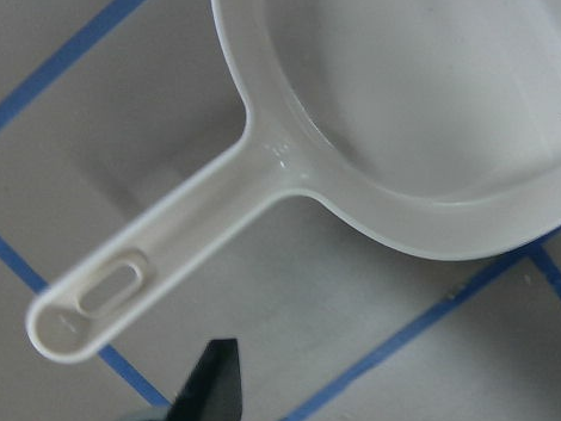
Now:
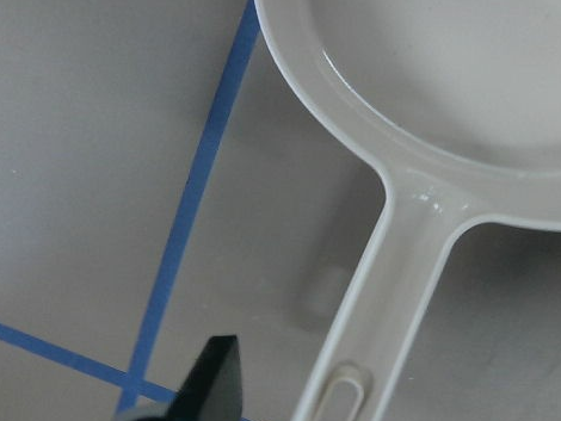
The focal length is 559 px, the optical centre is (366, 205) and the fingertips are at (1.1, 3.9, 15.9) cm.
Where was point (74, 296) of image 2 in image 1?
out of view
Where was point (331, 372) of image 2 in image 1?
[121, 253]
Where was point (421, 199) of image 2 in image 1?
[272, 152]
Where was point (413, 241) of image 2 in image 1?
[247, 182]
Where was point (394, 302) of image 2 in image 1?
[209, 226]
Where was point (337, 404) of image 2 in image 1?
[113, 281]
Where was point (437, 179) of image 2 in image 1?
[294, 143]
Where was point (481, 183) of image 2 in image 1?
[332, 169]
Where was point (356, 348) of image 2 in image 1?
[153, 244]
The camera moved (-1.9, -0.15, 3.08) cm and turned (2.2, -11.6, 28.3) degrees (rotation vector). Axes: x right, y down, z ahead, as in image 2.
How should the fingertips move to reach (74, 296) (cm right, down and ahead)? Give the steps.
In image 1: out of view, so can't triangulate
Depth ≈ 29.9 cm
Right of the camera = (x - centre x) * depth / focal length = (74 - 366) * 29.9 / 559 = -15.6 cm
Down from the camera = (y - centre y) * depth / focal length = (296 - 205) * 29.9 / 559 = 4.9 cm
Offset = (right, down, depth) - fingertips = (-15.6, 4.9, 29.9) - (1.1, 3.9, 15.9) = (-16.7, 1.0, 14.0) cm
Is that point where the fingertips would close? no
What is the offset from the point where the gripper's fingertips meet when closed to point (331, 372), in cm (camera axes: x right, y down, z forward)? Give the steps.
In image 1: (121, 253)
Lens distortion: small
Corrected for the turn = (121, 253) rotated by (-2.2, 11.6, -28.3) degrees = (294, 349)
Disparity in x = 294 - 331 = -37 px
Pixels from centre = 294 - 366 = -72 px
Depth = (focal length * move right - pixels from centre * move ahead) / disparity = (559 * (-1.9) - (-72) * 3.08) / (-37) = (-1062.1 - (-221.76)) / (-37) = -840.34 / (-37) = 22.7 cm
Right of the camera = (x - centre x) * depth / focal length = (331 - 366) * 22.7 / 559 = -1.4 cm
Down from the camera = (y - centre y) * depth / focal length = (372 - 205) * 22.7 / 559 = 6.8 cm
Offset = (right, down, depth) - fingertips = (-1.4, 6.8, 22.7) - (1.1, 3.9, 15.9) = (-2.5, 2.9, 6.8) cm
Is that point where the fingertips would close? no
